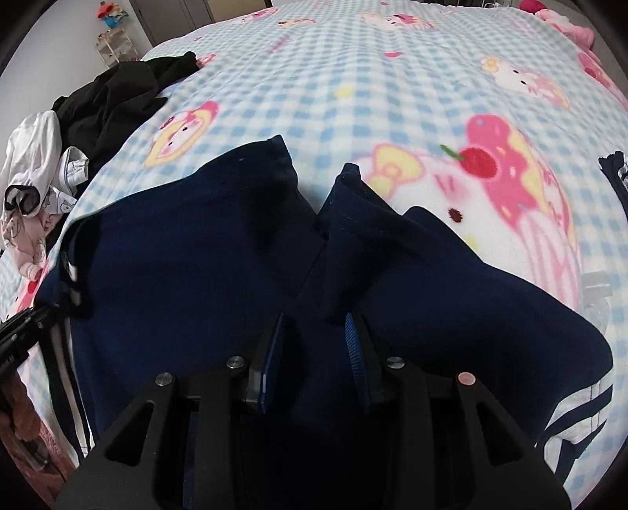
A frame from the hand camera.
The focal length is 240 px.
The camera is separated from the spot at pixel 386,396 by 0.06 m.
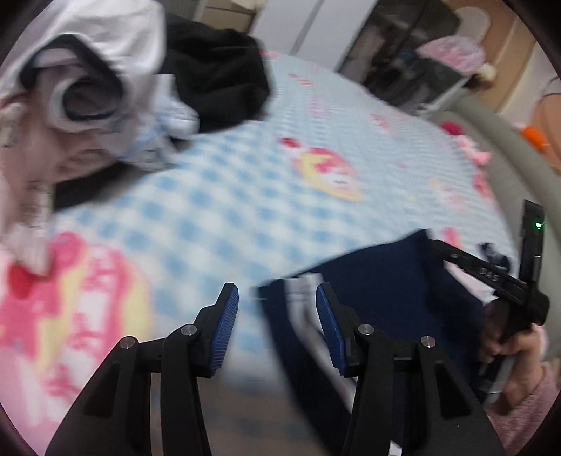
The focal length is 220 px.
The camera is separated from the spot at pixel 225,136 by 0.22 m.
